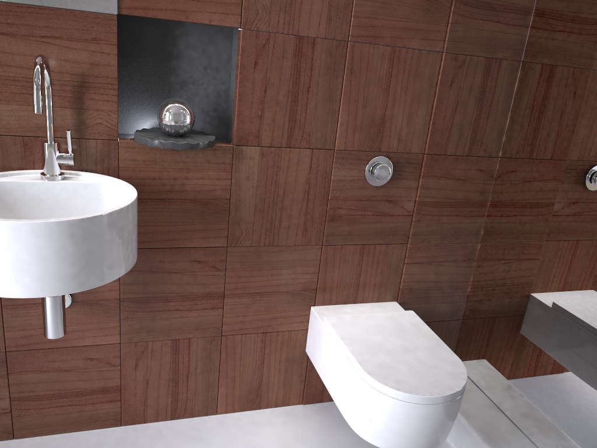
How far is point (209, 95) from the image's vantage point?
1.55 meters

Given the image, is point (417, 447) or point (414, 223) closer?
point (417, 447)

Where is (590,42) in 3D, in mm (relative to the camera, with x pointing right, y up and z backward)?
(811, 502, -1435)

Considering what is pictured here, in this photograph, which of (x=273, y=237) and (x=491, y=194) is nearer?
(x=273, y=237)

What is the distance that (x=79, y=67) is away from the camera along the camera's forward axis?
51.7 inches

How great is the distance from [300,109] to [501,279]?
91cm

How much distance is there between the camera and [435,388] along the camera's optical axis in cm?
135

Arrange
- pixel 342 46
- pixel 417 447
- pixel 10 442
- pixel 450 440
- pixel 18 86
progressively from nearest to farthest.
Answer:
pixel 18 86 < pixel 417 447 < pixel 342 46 < pixel 10 442 < pixel 450 440

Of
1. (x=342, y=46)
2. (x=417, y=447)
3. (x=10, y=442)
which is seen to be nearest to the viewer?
(x=417, y=447)

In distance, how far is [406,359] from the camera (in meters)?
1.47

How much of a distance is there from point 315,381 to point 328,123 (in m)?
0.93

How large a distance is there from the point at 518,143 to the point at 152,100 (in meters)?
1.17

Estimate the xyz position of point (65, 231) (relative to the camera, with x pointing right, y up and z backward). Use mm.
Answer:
(-471, -15, -1045)

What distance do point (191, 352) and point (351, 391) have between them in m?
0.56

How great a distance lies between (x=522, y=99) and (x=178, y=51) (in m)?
1.09

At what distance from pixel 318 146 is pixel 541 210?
72 cm

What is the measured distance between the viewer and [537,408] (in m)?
1.63

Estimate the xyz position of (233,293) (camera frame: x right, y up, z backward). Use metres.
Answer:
(-0.21, -0.22, -1.66)

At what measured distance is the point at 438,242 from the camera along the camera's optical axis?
6.00ft

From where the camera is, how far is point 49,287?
1.07m

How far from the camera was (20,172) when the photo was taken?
133 cm

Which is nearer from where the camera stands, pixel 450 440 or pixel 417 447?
pixel 417 447

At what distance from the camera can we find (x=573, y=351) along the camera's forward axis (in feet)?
4.91
